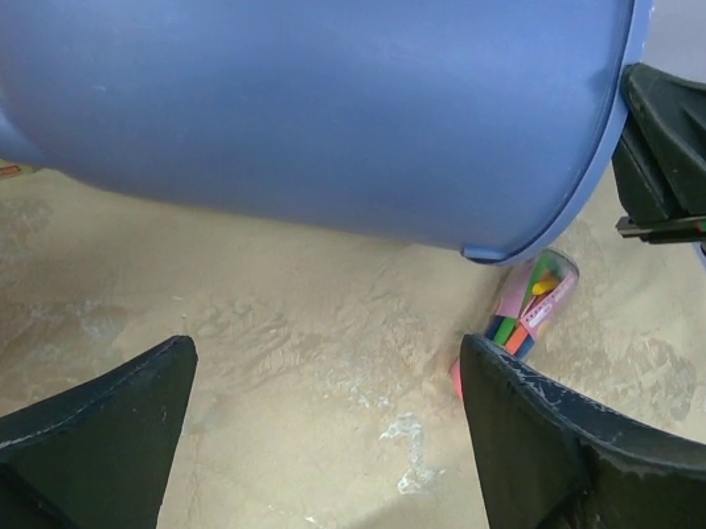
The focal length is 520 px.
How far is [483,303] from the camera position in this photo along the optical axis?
409 mm

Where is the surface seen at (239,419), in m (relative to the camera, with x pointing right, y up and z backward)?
(-0.074, -0.101, -0.336)

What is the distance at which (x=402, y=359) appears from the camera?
379 millimetres

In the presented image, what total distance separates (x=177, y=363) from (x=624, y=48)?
0.216 meters

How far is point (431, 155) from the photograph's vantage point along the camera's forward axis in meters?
0.220

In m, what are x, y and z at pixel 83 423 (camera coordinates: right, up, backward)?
(-0.045, -0.027, -0.085)

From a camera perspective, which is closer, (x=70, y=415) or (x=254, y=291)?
(x=70, y=415)

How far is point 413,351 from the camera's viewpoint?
38.2 cm

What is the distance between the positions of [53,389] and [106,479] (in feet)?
0.833

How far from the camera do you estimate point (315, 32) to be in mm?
186

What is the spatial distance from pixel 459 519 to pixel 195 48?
34.5 cm

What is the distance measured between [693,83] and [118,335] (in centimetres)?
34.1

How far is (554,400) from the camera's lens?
9.5cm

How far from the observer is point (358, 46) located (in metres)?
0.191

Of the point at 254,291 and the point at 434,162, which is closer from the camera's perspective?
the point at 434,162

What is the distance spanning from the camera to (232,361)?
13.44 inches

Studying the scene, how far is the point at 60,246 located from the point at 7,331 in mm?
58

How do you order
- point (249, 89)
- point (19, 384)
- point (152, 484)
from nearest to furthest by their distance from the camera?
point (152, 484), point (249, 89), point (19, 384)

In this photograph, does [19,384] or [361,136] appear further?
[19,384]

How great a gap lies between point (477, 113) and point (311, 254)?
0.190 meters

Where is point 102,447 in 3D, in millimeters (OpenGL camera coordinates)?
(-45, -33, -92)

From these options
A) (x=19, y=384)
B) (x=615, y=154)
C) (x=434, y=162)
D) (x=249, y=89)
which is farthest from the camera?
(x=19, y=384)

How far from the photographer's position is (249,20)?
0.182 metres
